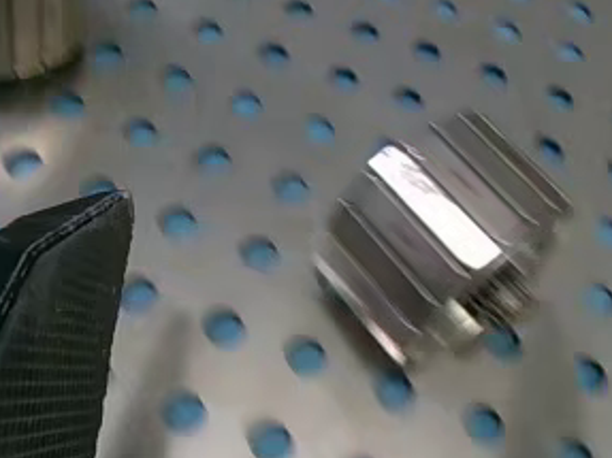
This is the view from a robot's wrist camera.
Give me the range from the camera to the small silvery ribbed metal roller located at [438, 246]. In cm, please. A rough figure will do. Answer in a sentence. It's about 14 cm away.
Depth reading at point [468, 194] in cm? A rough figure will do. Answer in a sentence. It's about 14 cm away.
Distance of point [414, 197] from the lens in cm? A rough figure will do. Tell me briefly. 14 cm or so.
